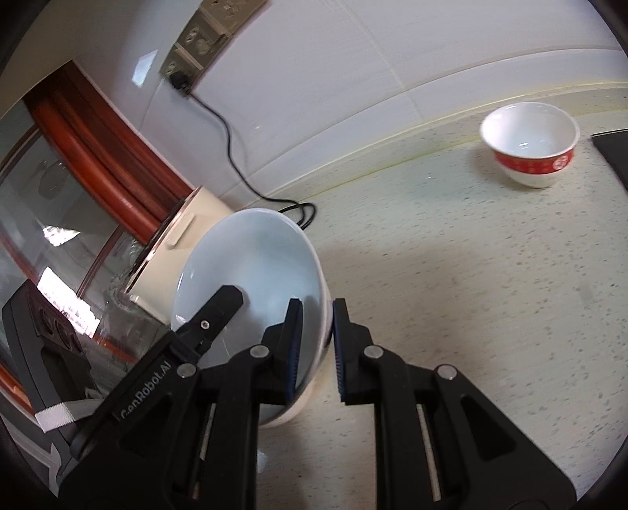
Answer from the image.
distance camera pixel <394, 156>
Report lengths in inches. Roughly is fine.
13
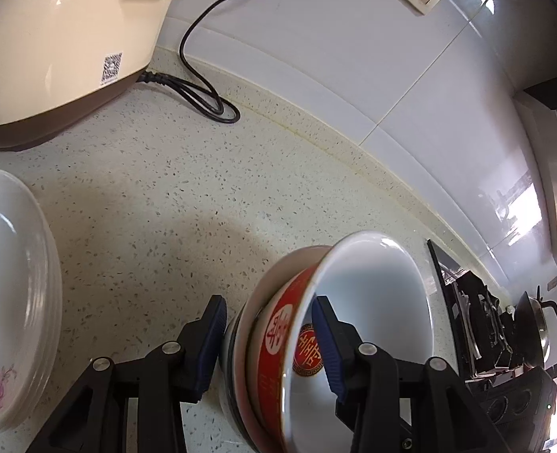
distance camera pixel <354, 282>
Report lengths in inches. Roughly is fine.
5
